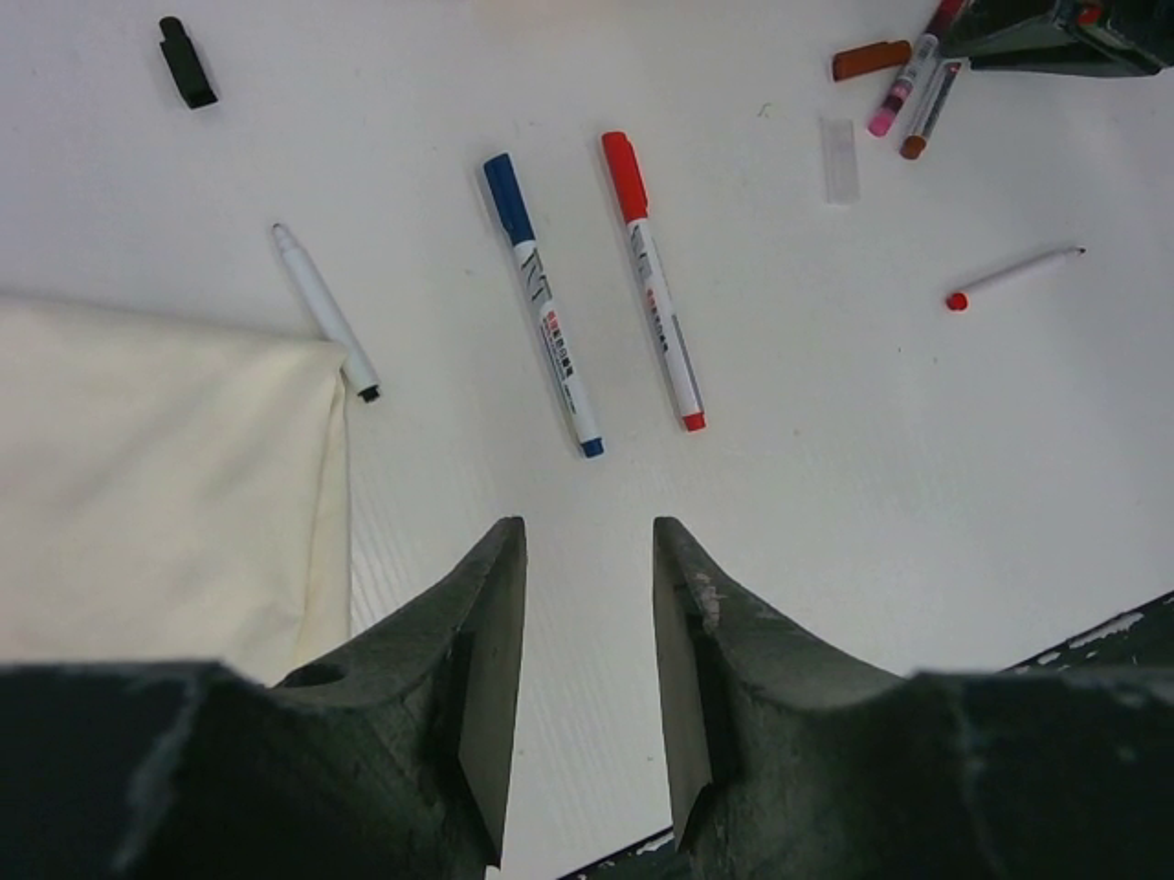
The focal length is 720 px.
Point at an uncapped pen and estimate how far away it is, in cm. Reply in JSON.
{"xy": [325, 312], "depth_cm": 29.8}
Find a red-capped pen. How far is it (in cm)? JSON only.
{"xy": [655, 303], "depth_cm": 32.5}
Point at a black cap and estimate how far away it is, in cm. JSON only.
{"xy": [184, 61], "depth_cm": 28.7}
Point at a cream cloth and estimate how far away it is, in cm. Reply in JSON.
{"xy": [166, 477], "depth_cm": 27.6}
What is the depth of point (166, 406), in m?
0.278
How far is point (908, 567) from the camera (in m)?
0.352
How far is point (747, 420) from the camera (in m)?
0.339
